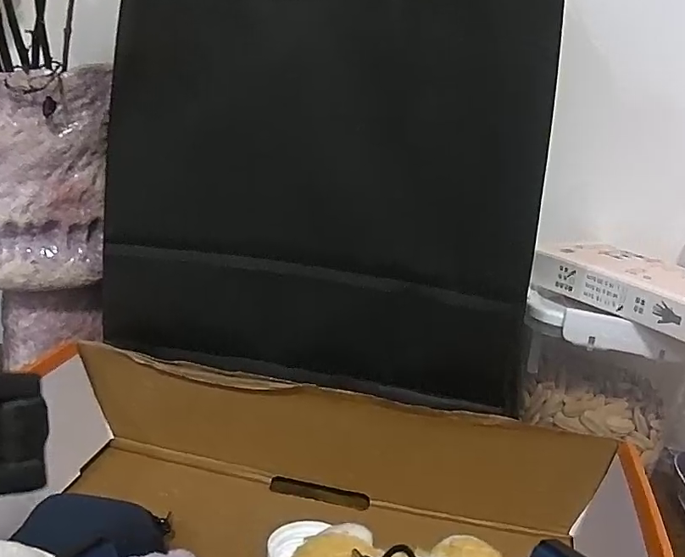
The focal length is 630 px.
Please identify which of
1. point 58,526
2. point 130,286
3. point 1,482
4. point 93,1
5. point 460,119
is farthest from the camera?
point 93,1

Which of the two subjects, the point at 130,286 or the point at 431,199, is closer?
the point at 431,199

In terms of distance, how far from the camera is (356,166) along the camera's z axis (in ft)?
1.075

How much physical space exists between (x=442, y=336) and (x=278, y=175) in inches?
4.89

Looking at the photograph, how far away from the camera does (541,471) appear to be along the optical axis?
0.313m

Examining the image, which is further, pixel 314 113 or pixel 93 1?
pixel 93 1

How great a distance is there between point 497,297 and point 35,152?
0.286 m

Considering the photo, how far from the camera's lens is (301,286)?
13.81 inches

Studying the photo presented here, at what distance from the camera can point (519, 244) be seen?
0.310 meters

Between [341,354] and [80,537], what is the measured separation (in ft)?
0.569

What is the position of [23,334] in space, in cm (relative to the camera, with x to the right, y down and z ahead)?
(-22.4, 3.2, 40.2)

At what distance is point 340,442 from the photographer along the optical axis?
13.21 inches

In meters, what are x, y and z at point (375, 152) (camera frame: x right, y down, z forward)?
(0.017, -0.066, 0.323)

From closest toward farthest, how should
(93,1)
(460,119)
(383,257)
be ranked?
1. (460,119)
2. (383,257)
3. (93,1)

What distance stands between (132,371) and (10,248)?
0.121m

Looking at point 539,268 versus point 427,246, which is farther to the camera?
point 539,268

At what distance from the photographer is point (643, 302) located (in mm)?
305

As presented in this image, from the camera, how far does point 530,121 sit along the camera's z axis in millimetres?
292

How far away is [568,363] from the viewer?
1.130 ft

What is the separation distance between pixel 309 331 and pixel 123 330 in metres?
0.124

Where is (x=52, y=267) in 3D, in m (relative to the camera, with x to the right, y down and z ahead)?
(-0.184, -0.012, 0.373)

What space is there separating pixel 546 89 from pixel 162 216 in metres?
0.224

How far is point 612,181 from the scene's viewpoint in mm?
407
